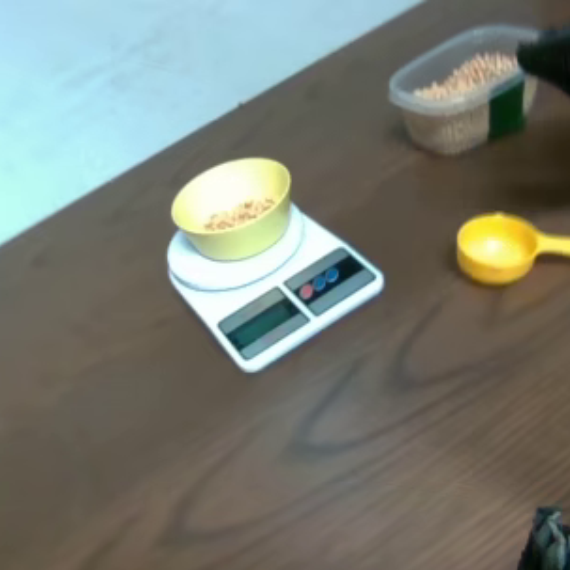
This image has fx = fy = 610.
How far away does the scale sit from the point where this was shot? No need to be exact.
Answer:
56 cm
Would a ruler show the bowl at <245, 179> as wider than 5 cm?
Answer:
yes
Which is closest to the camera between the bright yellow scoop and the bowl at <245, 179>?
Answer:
the bright yellow scoop
